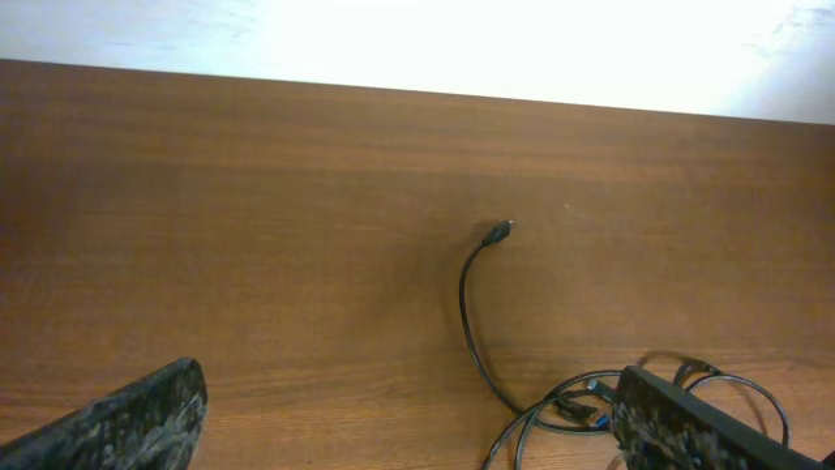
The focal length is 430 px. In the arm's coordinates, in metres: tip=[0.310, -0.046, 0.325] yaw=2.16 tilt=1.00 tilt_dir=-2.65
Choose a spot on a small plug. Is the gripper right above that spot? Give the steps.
Small plug: pixel (500, 233)
Spot straight below the gripper: (354, 459)
Offset right in the image ≈ 0.158 m
Offset up in the image ≈ 0.254 m
Image right, in the arm's axes = (cos(yaw), sin(yaw)) = (cos(2.16), sin(2.16)) = (-0.556, 0.831)
Image up, in the arm's axes = (-sin(yaw), cos(yaw)) = (-0.831, -0.556)
Move = offset right * image right + offset up * image up = 0.158 * (-0.556, 0.831) + 0.254 * (-0.831, -0.556) = (-0.299, -0.010) m
Target = tip + move = (0.310, -0.046) + (-0.299, -0.010) = (0.011, -0.056) m
Length of the move = sqrt((-0.299)^2 + (-0.010)^2) = 0.299 m
Lined up (within 0.02 m)? 0.299 >= 0.02, so no
